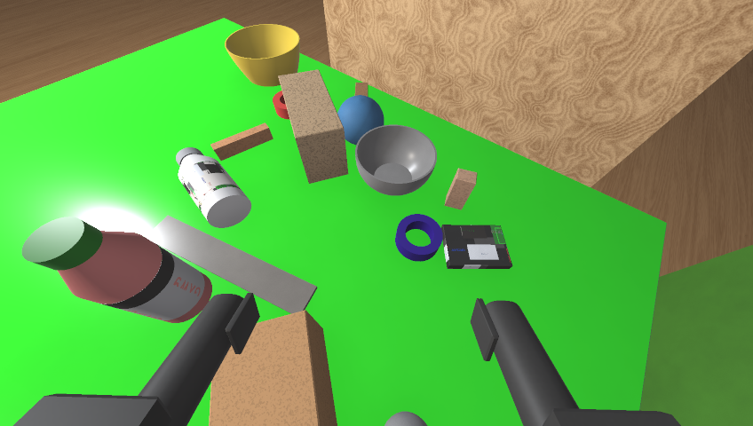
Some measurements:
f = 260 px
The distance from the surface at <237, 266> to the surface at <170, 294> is 67 mm.
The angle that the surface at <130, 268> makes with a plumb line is 26°.
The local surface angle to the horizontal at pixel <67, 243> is 1°.
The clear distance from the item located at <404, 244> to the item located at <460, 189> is 38 mm.
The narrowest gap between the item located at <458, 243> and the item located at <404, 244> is 5 mm.
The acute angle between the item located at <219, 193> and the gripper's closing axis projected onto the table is 46°.
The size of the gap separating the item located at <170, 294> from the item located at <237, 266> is 5 mm.
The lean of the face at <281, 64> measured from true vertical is 13°.
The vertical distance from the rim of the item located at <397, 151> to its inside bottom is 47 mm.
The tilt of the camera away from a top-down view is 33°.
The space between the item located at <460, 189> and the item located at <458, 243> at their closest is 27 mm.
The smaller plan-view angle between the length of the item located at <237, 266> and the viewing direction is 68°.
